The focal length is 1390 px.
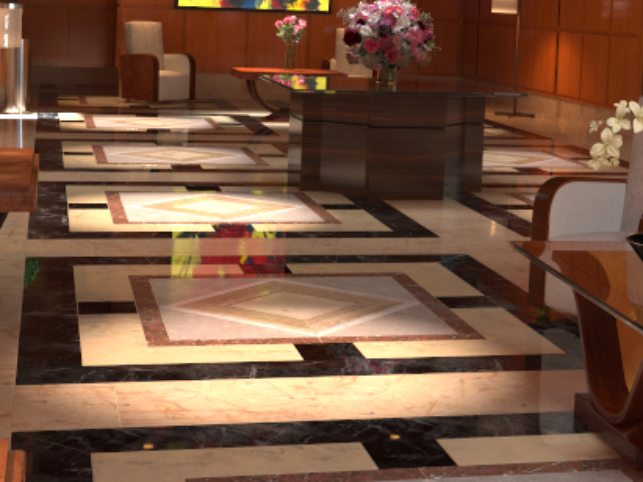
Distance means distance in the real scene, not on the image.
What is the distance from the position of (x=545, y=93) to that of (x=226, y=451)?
13.4 meters

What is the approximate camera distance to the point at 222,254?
7232 mm

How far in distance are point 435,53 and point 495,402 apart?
52.4 ft

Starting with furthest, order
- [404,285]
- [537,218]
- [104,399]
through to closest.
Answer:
[404,285] → [537,218] → [104,399]

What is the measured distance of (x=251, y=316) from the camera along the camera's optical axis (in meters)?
5.87

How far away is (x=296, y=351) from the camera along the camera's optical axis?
5.33 m

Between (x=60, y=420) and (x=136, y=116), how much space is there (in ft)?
34.9

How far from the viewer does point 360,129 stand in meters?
9.40

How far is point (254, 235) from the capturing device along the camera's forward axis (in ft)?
25.6

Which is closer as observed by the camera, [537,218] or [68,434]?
[68,434]

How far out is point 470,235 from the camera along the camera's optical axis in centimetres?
804

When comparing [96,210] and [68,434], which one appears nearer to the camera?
[68,434]

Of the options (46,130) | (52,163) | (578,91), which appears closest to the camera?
(52,163)

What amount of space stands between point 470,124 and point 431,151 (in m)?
0.59

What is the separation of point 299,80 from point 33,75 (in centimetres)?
1031

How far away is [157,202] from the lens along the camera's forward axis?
29.2 ft

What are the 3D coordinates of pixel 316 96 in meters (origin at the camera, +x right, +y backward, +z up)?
(-0.03, -9.53, 1.00)

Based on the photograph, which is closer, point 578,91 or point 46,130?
point 46,130

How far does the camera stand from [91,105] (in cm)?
1602

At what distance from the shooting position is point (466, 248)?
7.63 meters

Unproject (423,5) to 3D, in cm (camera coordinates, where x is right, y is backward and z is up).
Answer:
(149, -2015, 346)

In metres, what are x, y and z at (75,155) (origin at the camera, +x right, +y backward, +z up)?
(-1.97, -11.23, 0.69)

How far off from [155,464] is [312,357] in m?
1.29
